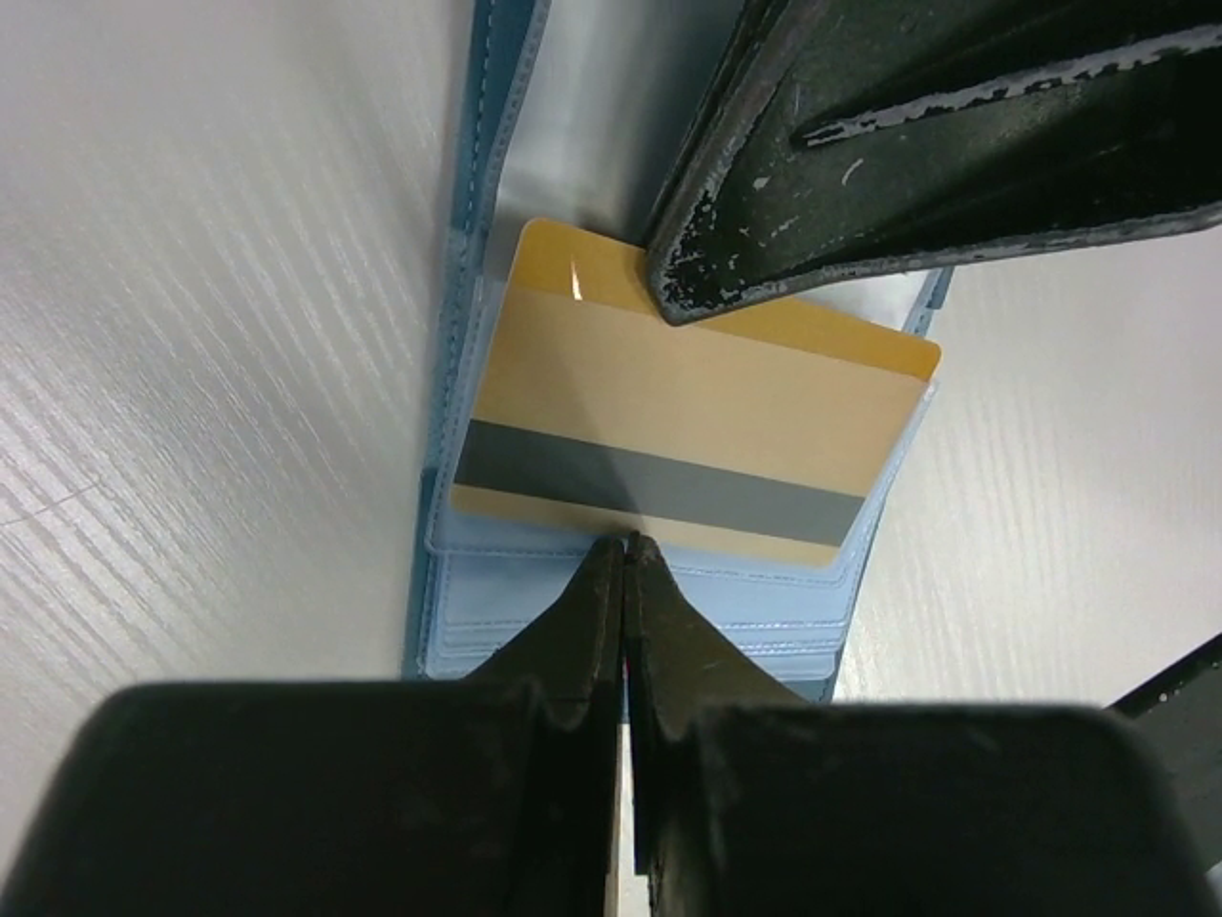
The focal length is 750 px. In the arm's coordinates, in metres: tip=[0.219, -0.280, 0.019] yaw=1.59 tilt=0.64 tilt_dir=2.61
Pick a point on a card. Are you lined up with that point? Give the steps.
Card: at (739, 430)
Where the gripper would land if it went straight down: (611, 538)
Gap right in the image ≈ 0.021 m
Gap up in the image ≈ 0.025 m
Image right, in the arm's axes = (cos(yaw), sin(yaw)) = (cos(1.59), sin(1.59)) = (-0.019, 1.000)
Image up, in the arm's axes = (-sin(yaw), cos(yaw)) = (-1.000, -0.019)
Move = gap right × image right + gap up × image up = 0.021 × (-0.019, 1.000) + 0.025 × (-1.000, -0.019) = (-0.025, 0.021) m
Target = tip + move = (0.219, -0.280) + (-0.025, 0.021) = (0.194, -0.259) m
Length of the move = √((-0.025)² + 0.021²) = 0.033 m
Lined up (within 0.02 m)? 0.033 ≥ 0.02, so no
